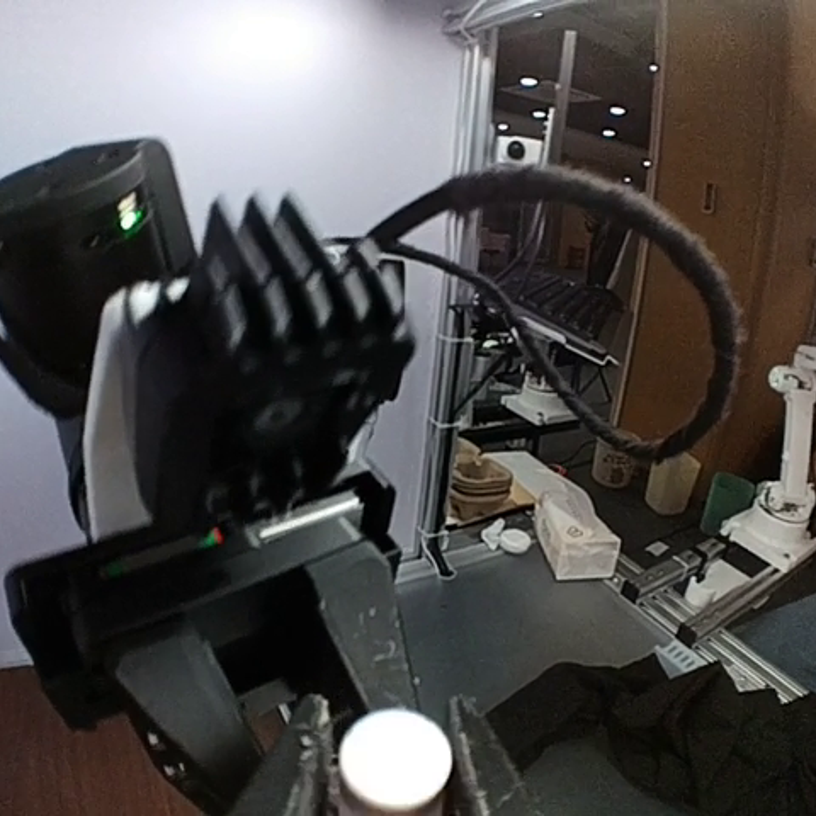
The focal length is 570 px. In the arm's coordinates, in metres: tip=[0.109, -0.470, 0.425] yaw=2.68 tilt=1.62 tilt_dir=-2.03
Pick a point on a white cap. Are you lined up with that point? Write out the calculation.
White cap: pixel (395, 757)
Where the gripper would land, going straight down: (388, 722)
Gap right in the picture ≈ 0.000 m
Gap up in the picture ≈ -0.018 m
Picture right, in the arm's axes = (cos(yaw), sin(yaw)) = (cos(2.68), sin(2.68)) = (-0.895, 0.445)
Picture up, in the arm's axes = (-sin(yaw), cos(yaw)) = (-0.445, -0.895)
Move = gap right · picture right + gap up · picture up = 0.000 · (-0.895, 0.445) + (-0.018) · (-0.445, -0.895) = (0.008, 0.016) m
New position = tip + move = (0.109, -0.470) + (0.008, 0.016) = (0.117, -0.454) m
Length of the move = √(0.008² + 0.016²) = 0.018 m
Lined up (within 0.02 m)? 0.018 < 0.02, so yes
